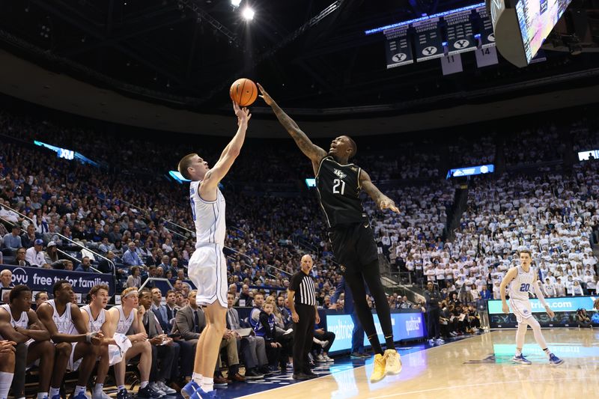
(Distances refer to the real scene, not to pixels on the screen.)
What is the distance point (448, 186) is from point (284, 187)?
9212mm

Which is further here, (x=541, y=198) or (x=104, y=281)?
(x=541, y=198)

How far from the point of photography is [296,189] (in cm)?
2950

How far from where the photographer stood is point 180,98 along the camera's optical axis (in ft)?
73.1

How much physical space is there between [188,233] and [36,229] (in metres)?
6.61

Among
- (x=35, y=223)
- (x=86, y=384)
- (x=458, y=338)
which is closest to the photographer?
(x=86, y=384)

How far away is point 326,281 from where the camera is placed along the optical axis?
1977 centimetres

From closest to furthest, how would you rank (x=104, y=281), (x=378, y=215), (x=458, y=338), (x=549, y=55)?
(x=104, y=281)
(x=458, y=338)
(x=549, y=55)
(x=378, y=215)

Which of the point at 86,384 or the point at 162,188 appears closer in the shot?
the point at 86,384

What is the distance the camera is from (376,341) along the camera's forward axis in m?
4.10

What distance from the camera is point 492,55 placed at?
637 inches

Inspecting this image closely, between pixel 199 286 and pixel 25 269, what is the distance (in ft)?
18.6

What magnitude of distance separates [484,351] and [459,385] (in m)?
5.22

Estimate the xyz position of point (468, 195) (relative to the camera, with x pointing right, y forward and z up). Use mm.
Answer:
(9036, 27156, 240)

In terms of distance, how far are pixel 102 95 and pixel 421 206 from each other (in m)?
16.7

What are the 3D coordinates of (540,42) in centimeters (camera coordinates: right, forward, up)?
(377, 791, 245)

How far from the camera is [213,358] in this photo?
407 centimetres

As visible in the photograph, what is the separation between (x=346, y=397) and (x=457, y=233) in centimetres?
1995

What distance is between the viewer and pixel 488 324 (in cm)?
1997

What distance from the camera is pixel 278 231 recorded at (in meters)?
25.5

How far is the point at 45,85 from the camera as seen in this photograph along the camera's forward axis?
20.5 meters

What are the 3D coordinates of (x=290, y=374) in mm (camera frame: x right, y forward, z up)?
(-161, 8711, -3008)
